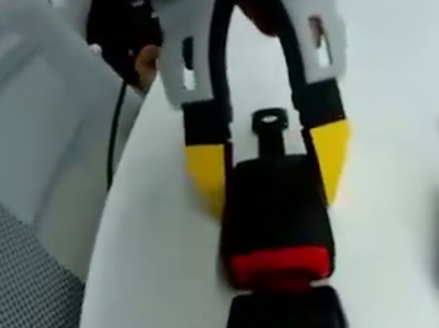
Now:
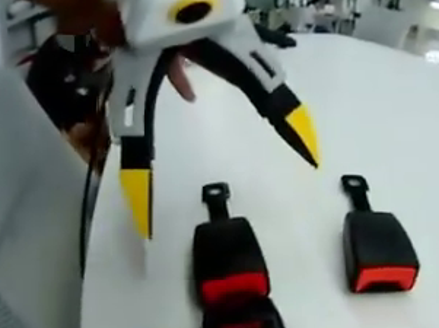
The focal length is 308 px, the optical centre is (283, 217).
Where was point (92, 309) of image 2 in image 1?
[103, 267]
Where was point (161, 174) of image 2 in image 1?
hidden
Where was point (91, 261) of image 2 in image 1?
[112, 203]
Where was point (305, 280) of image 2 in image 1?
[386, 259]
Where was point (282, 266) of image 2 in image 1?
[357, 232]
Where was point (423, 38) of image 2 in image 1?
out of view
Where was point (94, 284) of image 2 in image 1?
[110, 234]
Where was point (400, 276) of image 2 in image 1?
out of view
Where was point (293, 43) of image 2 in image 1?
out of view
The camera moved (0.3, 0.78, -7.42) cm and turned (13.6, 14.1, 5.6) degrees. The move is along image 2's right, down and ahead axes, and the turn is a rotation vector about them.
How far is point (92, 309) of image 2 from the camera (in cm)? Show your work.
Match in image 1: (103, 267)
Lens distortion: too large to triangulate
Estimated depth ≈ 19.7 cm
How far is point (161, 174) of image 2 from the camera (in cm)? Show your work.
Match in image 1: hidden, so can't triangulate
Estimated depth ≈ 34.5 cm
